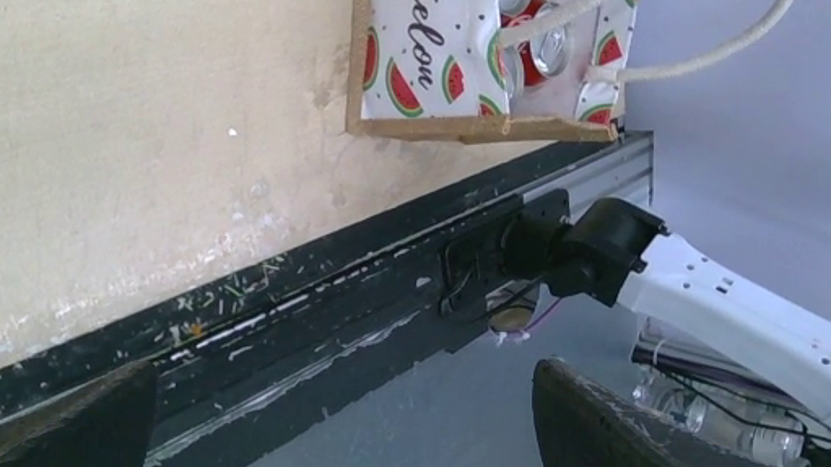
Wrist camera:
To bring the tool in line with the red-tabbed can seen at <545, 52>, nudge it right.
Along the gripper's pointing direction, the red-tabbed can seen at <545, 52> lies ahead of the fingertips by 13.7 inches.
